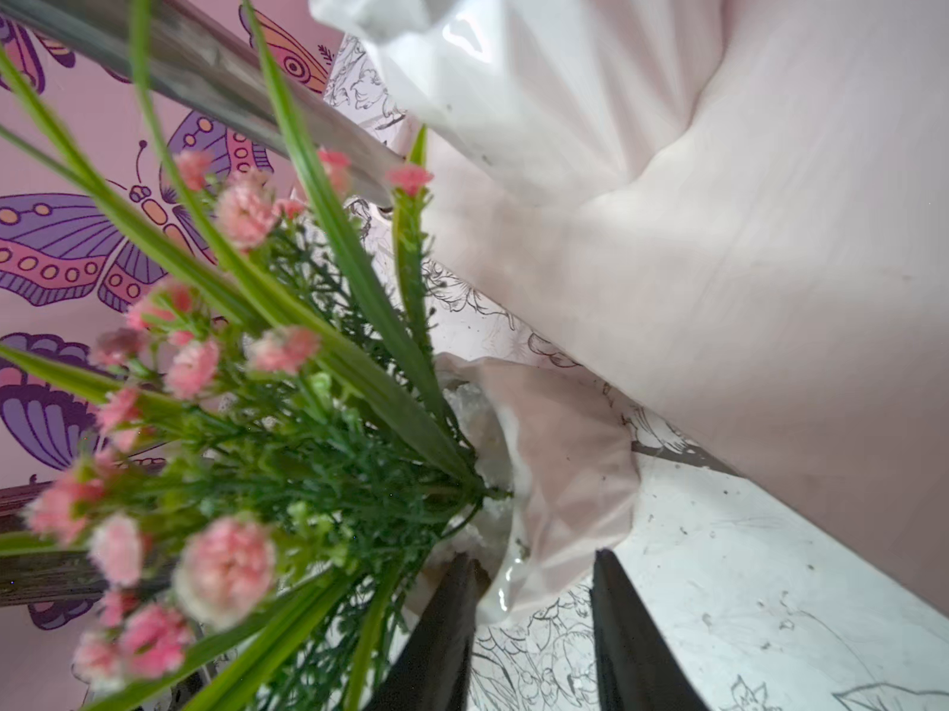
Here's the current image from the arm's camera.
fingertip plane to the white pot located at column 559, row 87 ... 1.9 in.
